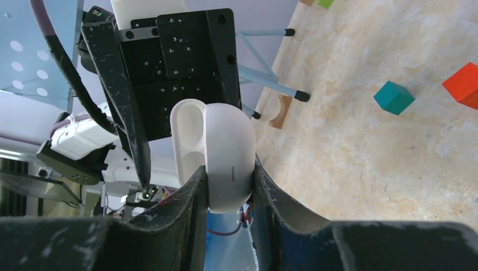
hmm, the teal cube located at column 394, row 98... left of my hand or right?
Right

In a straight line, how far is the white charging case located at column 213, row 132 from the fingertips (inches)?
1.6 inches

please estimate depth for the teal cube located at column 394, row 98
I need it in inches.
10.3 inches

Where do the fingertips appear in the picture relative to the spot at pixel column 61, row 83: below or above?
Below

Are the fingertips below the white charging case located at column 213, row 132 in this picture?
Yes

